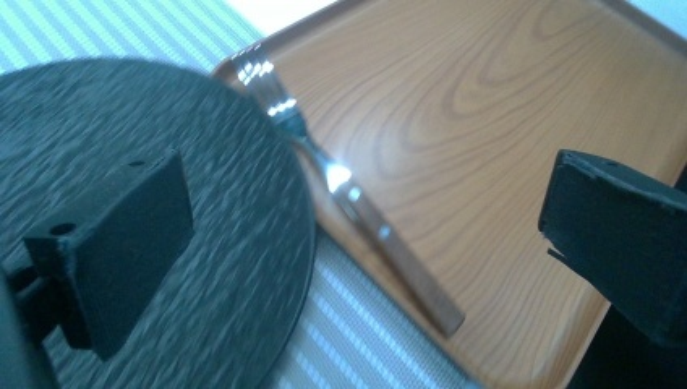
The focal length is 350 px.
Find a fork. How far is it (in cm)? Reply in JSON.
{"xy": [253, 68], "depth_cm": 23.5}
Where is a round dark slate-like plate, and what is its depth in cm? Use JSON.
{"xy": [96, 112], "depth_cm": 19.2}
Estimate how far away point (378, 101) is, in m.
0.24
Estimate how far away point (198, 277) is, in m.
0.16
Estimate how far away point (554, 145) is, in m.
0.25
